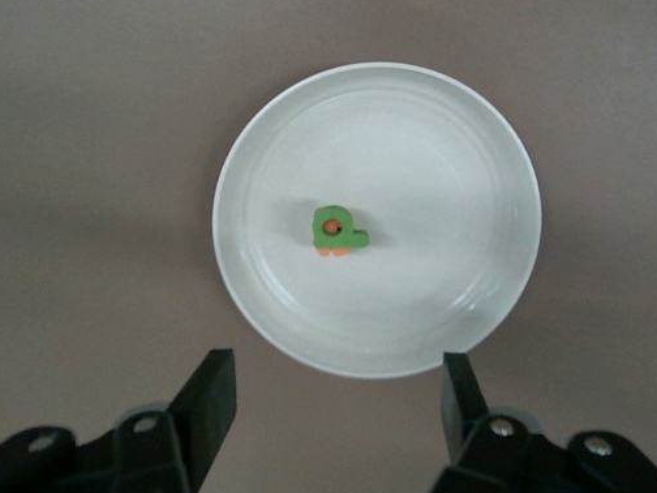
For the TCP to aim directly at the plate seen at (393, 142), the required in-plane correction is 1 inch to the right and 3 inches up.
In the gripper's forward direction, the gap from the tips to the plate measures 6 inches.
